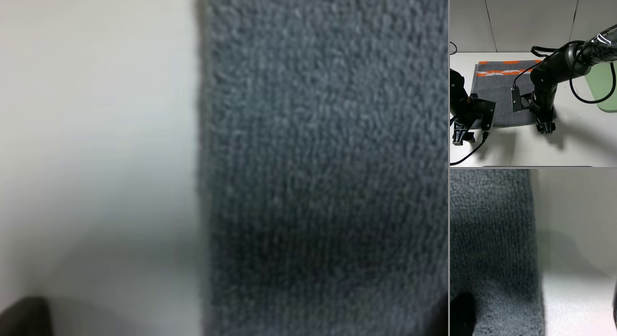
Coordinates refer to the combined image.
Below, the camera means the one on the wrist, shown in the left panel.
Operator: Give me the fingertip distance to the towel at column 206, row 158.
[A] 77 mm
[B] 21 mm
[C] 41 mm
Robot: [C] 41 mm
